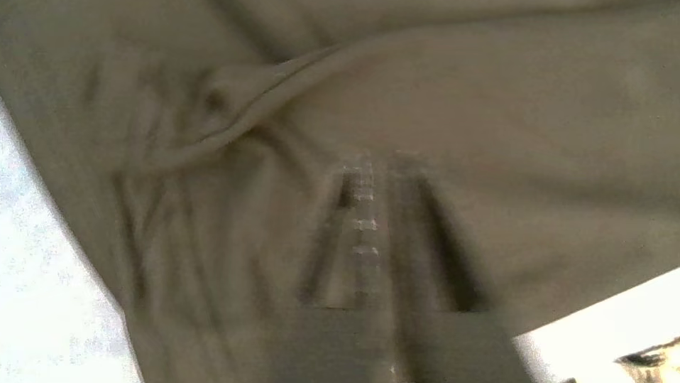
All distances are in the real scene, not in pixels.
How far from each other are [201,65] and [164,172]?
4.1 cm

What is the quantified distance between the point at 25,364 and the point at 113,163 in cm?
7.8

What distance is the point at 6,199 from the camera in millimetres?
160

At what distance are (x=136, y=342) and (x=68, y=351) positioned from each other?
2.3 cm

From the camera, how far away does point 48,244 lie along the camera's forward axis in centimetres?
16.0

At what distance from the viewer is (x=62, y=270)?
0.161m

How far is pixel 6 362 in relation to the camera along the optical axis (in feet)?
0.532

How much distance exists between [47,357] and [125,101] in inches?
3.76

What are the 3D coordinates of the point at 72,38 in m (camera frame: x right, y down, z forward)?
(-0.092, -0.052, 0.156)

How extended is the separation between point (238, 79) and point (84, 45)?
5.2 cm

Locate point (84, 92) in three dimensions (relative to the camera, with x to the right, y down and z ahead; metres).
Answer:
(-0.087, -0.034, 0.156)

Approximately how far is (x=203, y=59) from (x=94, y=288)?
9.1cm

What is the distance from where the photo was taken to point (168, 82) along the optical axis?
6.36 inches

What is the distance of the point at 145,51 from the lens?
0.160 meters

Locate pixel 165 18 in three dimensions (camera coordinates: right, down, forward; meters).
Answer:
(-0.062, -0.062, 0.163)

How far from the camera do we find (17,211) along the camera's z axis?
0.524 feet

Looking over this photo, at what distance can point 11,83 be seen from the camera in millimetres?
154

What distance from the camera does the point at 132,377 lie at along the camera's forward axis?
0.172 meters
